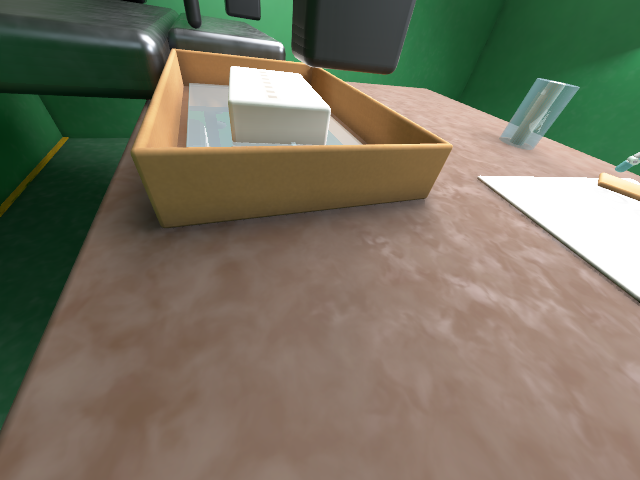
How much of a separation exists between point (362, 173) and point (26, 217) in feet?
5.838

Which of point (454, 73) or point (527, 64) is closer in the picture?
point (527, 64)

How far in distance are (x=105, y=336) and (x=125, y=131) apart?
2.422 m

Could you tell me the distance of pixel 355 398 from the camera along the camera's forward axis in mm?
189

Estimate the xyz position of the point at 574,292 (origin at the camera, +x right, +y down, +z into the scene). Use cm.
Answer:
(33.1, 6.8, 30.9)

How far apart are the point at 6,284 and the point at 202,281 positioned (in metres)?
1.331

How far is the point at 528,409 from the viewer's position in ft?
0.655

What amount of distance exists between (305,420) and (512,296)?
0.913 feet

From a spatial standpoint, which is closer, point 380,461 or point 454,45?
point 380,461

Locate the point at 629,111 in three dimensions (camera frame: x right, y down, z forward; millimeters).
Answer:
(2190, -909, 1683)

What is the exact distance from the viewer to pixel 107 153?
1.751 meters

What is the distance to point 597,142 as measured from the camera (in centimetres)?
184.6

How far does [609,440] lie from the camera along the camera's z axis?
19.1cm

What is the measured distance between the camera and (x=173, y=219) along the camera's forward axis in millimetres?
286

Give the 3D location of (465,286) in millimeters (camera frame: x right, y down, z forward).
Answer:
(178, 57, 291)

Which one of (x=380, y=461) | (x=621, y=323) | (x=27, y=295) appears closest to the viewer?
(x=380, y=461)

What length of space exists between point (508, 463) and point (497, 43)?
346.5 centimetres

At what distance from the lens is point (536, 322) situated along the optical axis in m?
0.266

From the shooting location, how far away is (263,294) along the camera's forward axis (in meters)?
0.246

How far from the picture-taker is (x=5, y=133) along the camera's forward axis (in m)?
1.326

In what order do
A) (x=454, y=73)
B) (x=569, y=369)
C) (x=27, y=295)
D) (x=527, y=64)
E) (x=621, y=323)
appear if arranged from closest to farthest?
(x=569, y=369), (x=621, y=323), (x=27, y=295), (x=527, y=64), (x=454, y=73)

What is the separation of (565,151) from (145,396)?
1197 millimetres
